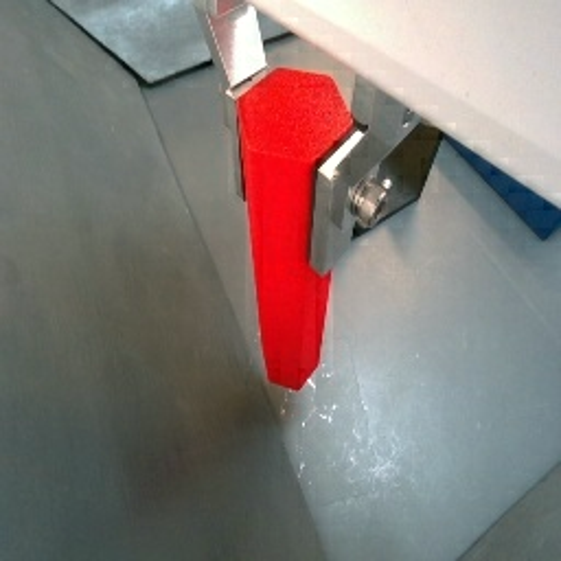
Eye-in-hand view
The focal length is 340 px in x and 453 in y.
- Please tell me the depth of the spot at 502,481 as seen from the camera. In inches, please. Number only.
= 9.9
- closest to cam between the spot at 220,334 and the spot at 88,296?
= spot at 88,296
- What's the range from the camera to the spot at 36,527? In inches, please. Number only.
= 5.3
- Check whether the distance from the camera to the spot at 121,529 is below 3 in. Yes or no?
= no
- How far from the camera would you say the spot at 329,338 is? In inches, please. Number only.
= 11.8
